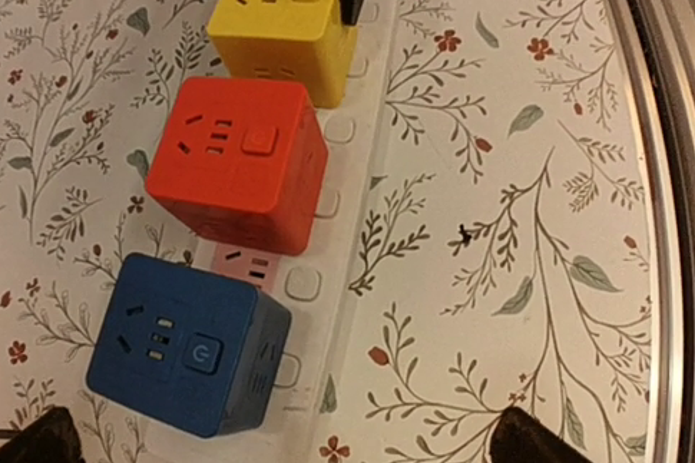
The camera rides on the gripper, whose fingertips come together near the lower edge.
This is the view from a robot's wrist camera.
**How far forward, along the gripper's axis, is the cube near [277, 27] from the tips of the jaws? [metres]**
0.164 metres ahead.

**How far ahead of the fingertips is the white power strip, measured along the gripper's pointing direction? [metres]**
Still 0.069 metres.

**Does the white power strip lie left or right of the jaws?**
Left for the white power strip.

**side-to-side offset of the cube near [277, 27] from fingertips
[metres]**
0.004 metres left or so.

